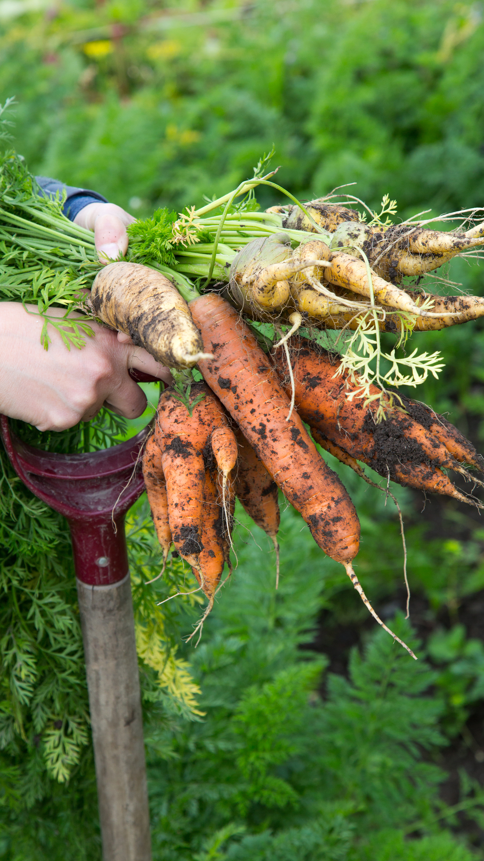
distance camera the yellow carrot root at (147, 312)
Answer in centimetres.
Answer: 55.7 centimetres.
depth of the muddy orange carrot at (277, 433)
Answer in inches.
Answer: 23.5 inches.
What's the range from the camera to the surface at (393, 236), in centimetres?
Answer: 58.4 centimetres.
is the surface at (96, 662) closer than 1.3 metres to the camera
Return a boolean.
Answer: True
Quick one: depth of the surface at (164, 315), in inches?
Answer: 21.7 inches.
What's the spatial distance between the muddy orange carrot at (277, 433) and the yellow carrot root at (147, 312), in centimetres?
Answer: 12.3 centimetres.
